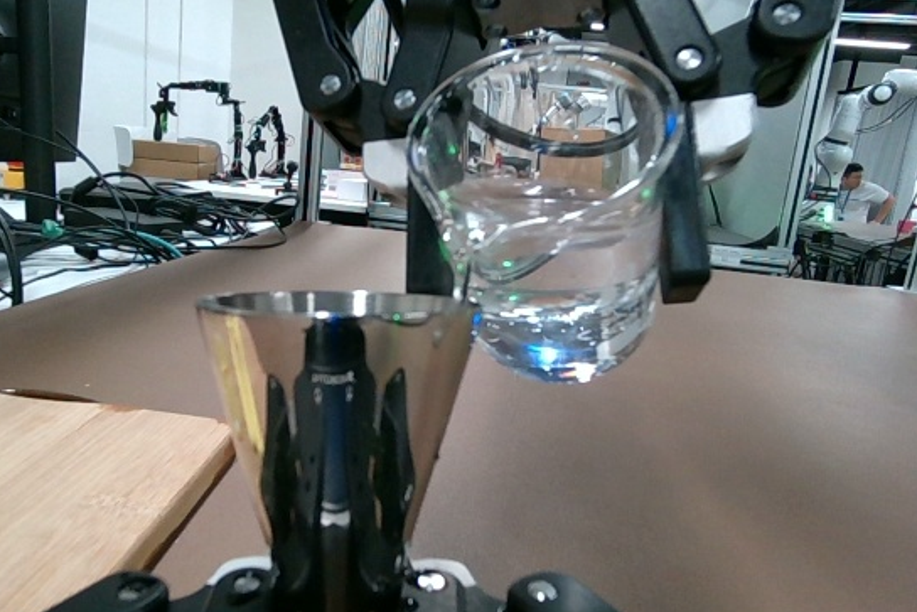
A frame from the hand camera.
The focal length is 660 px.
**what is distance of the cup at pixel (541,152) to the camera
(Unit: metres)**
0.147 m

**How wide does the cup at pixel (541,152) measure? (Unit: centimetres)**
5.7 cm

